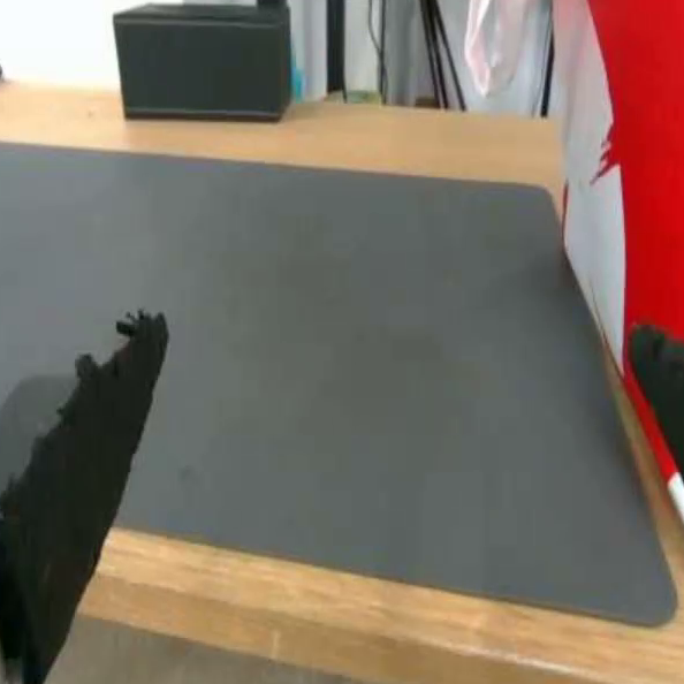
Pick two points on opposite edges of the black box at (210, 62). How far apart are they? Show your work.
Physical size: about 21.1 cm
Edge pixels: (119, 62), (289, 62)
Size in the image = 289 - 119 = 170 px
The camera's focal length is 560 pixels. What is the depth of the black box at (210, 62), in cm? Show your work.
Depth = focal length * physical size / size in the image = 560 * 21.1 / 170 = 69.5 cm
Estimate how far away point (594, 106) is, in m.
0.237
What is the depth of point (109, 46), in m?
0.855
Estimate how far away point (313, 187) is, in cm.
54.1
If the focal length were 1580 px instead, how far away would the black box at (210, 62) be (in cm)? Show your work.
Depth = focal length * physical size / size in the image = 1580 * 21.1 / 170 = 196.1 cm
